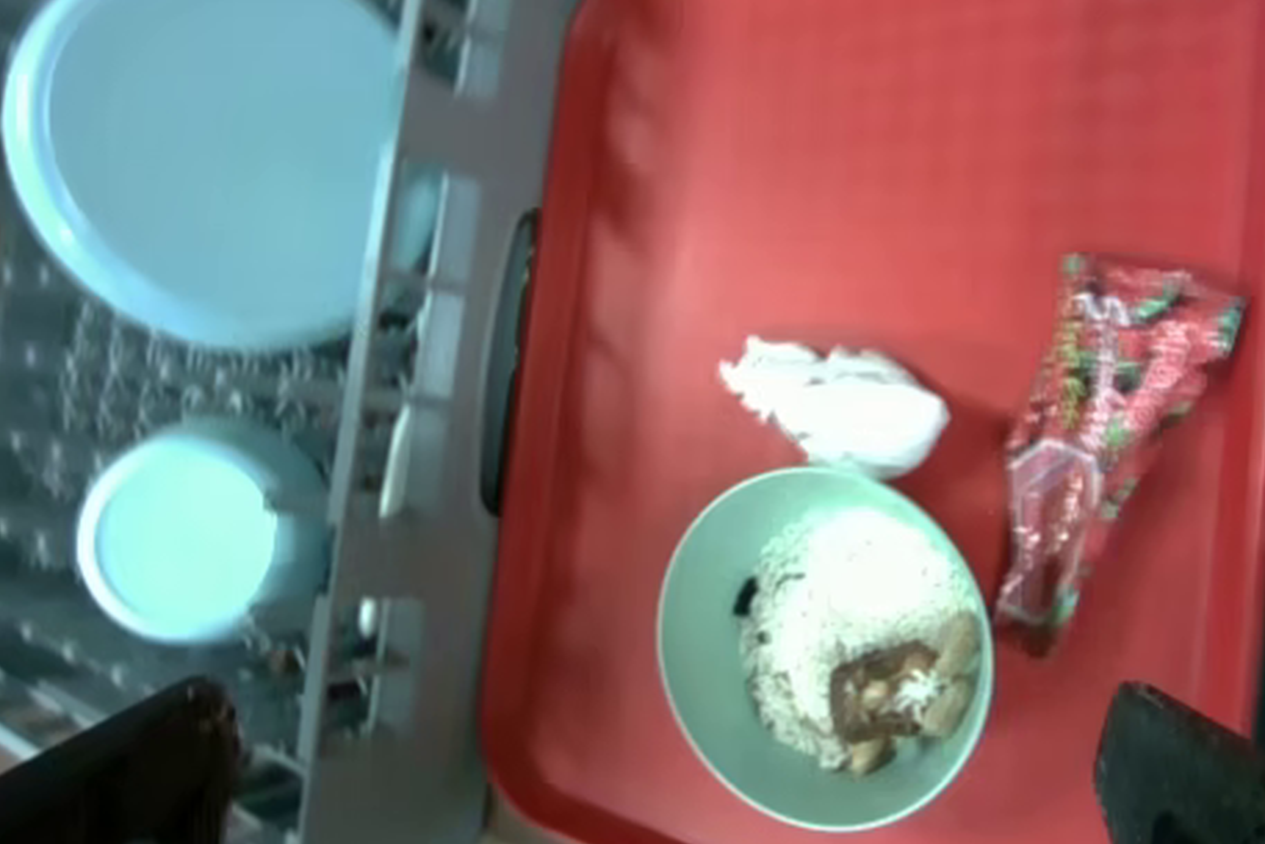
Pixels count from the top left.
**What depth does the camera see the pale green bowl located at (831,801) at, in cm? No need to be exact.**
31 centimetres

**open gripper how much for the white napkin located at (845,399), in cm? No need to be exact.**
4 centimetres

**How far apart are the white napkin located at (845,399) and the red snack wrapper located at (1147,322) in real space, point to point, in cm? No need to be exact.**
10 centimetres

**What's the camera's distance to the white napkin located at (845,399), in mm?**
323 millimetres

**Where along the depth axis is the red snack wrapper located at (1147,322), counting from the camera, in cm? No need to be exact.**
29 centimetres

